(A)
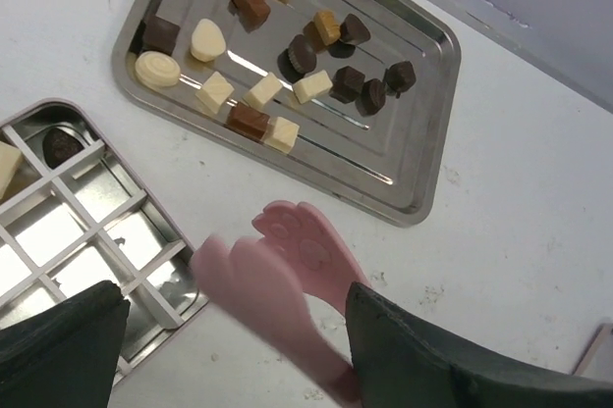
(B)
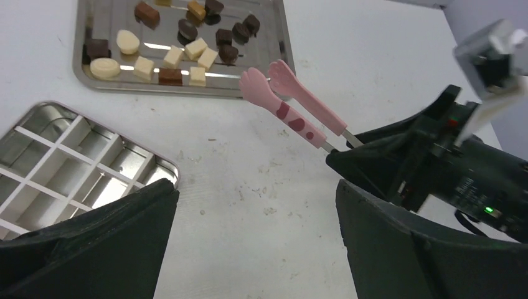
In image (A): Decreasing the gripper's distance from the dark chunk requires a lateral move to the left.
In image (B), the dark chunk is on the left.
